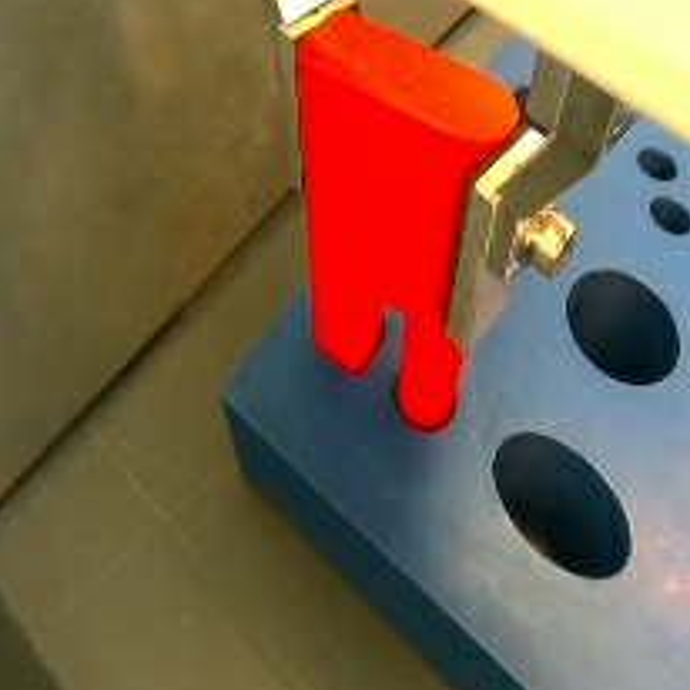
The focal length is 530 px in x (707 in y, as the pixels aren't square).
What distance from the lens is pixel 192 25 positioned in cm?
26.4

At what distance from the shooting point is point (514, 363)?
0.631ft

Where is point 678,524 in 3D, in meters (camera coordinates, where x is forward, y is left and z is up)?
(0.164, -0.107, -0.043)

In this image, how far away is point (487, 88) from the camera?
111 millimetres

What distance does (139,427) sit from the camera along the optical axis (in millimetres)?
238

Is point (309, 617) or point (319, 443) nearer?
point (319, 443)

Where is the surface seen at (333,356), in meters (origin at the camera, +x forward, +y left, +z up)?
(0.186, 0.004, -0.003)

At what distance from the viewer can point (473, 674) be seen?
166 millimetres

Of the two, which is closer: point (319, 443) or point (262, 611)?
point (319, 443)

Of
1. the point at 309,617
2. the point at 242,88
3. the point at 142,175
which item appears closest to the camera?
the point at 309,617

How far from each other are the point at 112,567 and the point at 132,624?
0.02 meters

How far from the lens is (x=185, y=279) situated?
0.861ft

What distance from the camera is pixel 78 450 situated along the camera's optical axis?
0.763 ft

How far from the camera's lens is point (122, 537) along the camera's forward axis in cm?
21.5

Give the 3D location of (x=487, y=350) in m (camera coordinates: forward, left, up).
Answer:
(0.195, -0.053, -0.001)

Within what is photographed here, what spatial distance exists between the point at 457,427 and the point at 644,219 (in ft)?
0.40

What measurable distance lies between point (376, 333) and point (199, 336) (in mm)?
118

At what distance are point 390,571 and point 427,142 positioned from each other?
102 millimetres

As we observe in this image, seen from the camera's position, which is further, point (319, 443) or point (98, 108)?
point (98, 108)

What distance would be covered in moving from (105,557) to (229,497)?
51 millimetres

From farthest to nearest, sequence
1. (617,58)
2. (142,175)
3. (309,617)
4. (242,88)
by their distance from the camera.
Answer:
(242,88) → (142,175) → (309,617) → (617,58)

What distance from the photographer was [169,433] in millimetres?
236

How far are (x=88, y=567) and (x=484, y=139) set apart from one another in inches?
7.59
